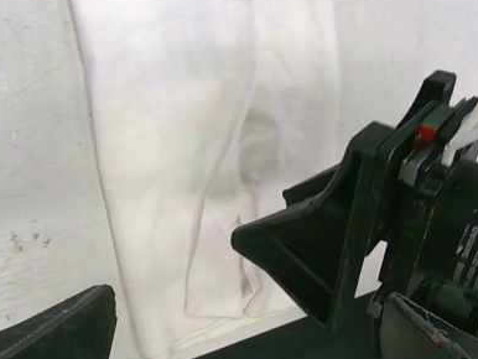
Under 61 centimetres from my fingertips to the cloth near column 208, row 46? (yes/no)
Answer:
Yes.
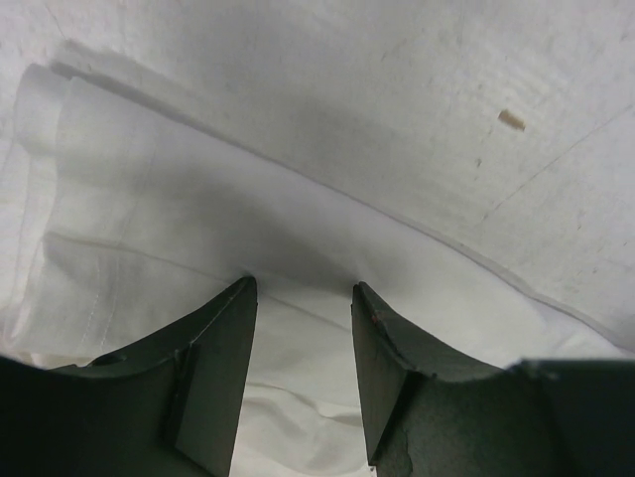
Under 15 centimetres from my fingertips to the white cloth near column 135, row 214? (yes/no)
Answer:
Yes.
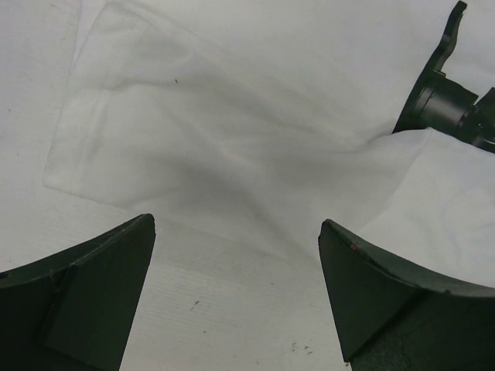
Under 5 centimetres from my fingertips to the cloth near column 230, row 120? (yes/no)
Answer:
No.
